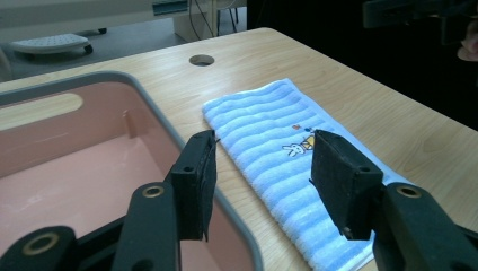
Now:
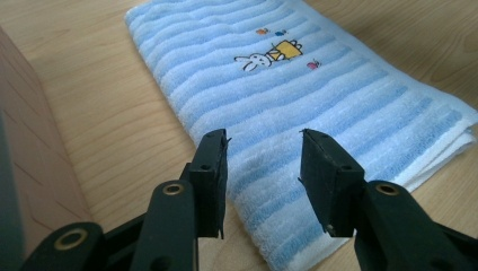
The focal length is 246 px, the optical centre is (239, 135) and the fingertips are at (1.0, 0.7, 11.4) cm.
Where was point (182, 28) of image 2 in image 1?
[245, 121]
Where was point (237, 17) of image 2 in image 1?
[278, 114]
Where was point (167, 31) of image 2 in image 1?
[236, 122]
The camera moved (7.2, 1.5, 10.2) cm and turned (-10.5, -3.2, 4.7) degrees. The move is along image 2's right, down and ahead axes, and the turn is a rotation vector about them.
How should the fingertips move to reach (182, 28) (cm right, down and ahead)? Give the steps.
Match in image 1: (245, 121)
Lens distortion: small
With the camera's turn undone = (245, 121) rotated by (10.5, 3.2, -4.7) degrees = (256, 74)
Shift in x = 256 - 182 = 74 px
Pixels from centre = 256 - 239 = 17 px
Depth = (focal length * move right - pixels from centre * move ahead) / shift = (246 * 7.2 - 17 * 10.2) / 74 = (1771.2 - 173.4) / 74 = 1597.8 / 74 = 21.6 cm
Right of the camera = (x - centre x) * depth / focal length = (182 - 239) * 21.6 / 246 = -5.0 cm
Down from the camera = (y - centre y) * depth / focal length = (28 - 135) * 21.6 / 246 = -9.4 cm
From the fingertips = (right, down, depth) - fingertips = (-5.0, -9.4, 21.6) - (1.0, 0.7, 11.4) = (-6.0, -10.1, 10.2) cm
Between the fingers? no
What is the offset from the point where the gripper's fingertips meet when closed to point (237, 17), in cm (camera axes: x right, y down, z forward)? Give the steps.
Match in image 1: (278, 114)
Lens distortion: small
With the camera's turn undone = (278, 114) rotated by (10.5, 3.2, -4.7) degrees = (290, 63)
Shift in x = 290 - 237 = 53 px
Pixels from centre = 290 - 239 = 51 px
Depth = (focal length * move right - pixels from centre * move ahead) / shift = (246 * 7.2 - 51 * 10.2) / 53 = (1771.2 - 520.2) / 53 = 1251 / 53 = 23.6 cm
Right of the camera = (x - centre x) * depth / focal length = (237 - 239) * 23.6 / 246 = -0.2 cm
Down from the camera = (y - centre y) * depth / focal length = (17 - 135) * 23.6 / 246 = -11.3 cm
From the fingertips = (right, down, depth) - fingertips = (-0.2, -11.3, 23.6) - (1.0, 0.7, 11.4) = (-1.2, -12.0, 12.2) cm
Between the fingers? no
